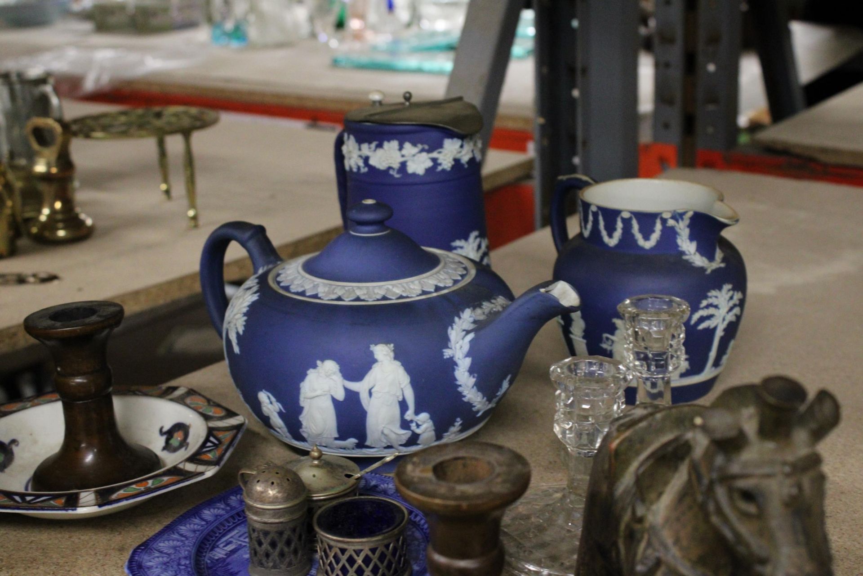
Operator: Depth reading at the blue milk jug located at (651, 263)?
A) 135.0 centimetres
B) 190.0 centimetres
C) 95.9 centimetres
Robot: C)
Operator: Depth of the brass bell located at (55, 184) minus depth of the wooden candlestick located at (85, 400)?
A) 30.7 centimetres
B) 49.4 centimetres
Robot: B)
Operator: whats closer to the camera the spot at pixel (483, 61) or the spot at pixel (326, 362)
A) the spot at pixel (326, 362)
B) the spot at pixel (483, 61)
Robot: A)
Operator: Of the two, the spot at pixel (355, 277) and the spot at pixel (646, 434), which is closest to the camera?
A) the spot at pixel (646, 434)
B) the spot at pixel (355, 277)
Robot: A)
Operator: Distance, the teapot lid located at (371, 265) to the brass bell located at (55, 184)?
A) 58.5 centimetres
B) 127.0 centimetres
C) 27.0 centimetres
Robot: A)
